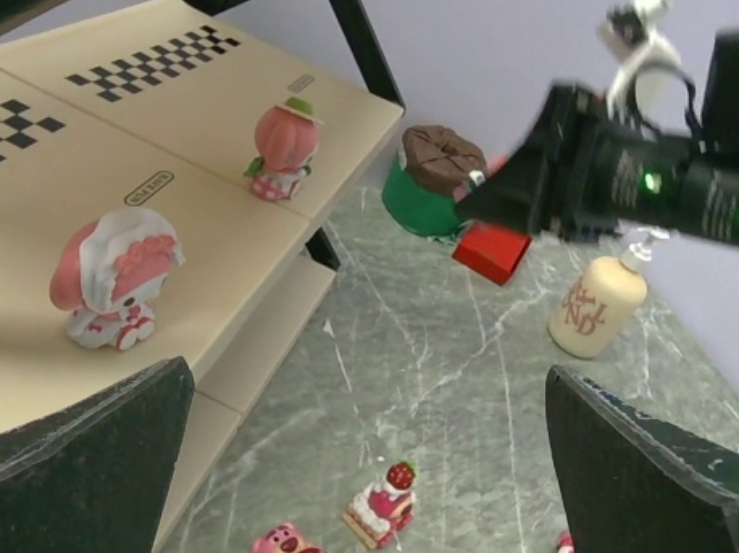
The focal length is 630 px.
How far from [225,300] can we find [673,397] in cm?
69.6

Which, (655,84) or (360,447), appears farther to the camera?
(360,447)

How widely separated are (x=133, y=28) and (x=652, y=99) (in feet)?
1.329

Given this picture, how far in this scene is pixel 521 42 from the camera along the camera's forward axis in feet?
2.769

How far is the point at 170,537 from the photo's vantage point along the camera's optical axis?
456 mm

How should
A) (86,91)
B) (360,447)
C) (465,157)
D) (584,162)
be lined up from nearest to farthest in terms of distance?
1. (584,162)
2. (86,91)
3. (360,447)
4. (465,157)

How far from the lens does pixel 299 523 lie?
49.8cm

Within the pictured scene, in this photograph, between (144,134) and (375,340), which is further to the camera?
(375,340)

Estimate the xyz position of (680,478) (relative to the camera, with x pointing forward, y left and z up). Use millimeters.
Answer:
(79, -40, -26)

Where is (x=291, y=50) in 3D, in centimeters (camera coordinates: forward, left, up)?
(78.3, 9.5, 27.5)

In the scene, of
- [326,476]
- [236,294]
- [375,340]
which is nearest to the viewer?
[236,294]

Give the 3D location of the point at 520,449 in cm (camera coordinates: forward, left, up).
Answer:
(64.2, -15.6, -17.9)

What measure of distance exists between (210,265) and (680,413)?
0.683m

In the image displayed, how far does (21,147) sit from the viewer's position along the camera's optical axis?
363mm

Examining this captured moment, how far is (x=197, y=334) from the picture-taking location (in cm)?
30.0

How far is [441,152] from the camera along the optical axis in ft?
2.768

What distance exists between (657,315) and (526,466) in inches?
18.06

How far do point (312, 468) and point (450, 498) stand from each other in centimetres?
13.1

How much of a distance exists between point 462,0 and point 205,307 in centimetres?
62.2

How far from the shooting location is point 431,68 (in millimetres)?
840

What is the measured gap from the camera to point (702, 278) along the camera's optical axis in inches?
39.09

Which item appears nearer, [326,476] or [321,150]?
[321,150]

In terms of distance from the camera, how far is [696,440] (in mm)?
94
